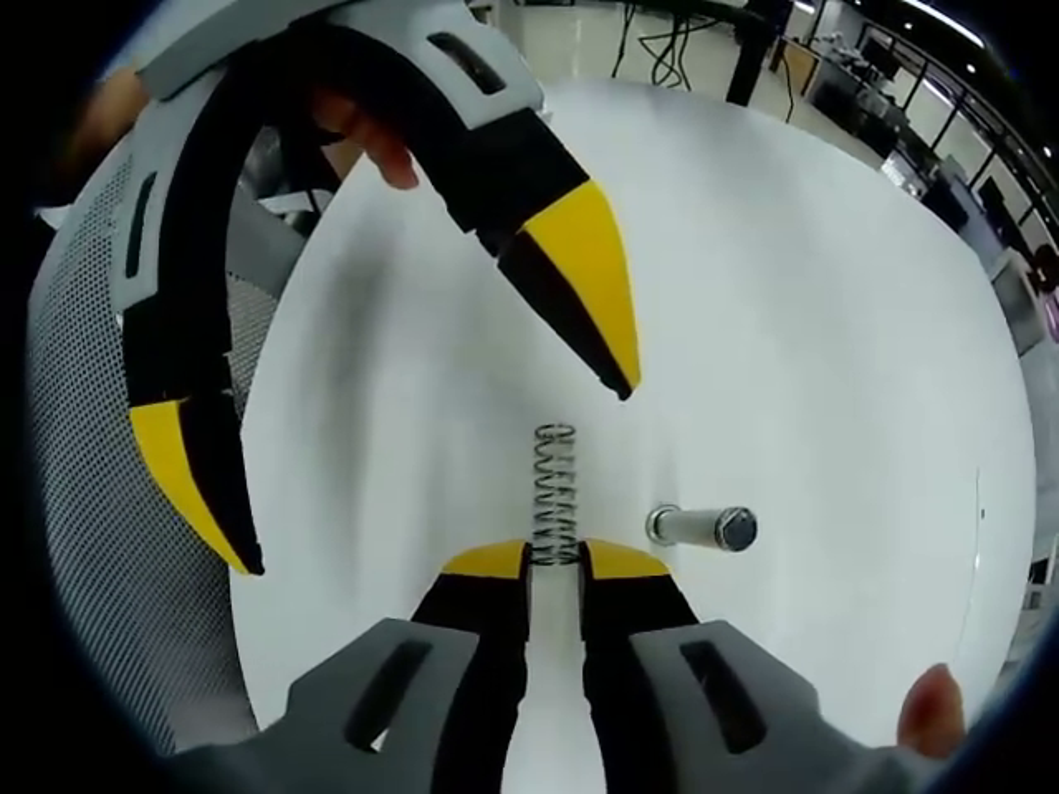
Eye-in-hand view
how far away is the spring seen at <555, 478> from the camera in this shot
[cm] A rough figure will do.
13cm
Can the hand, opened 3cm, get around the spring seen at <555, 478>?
Yes
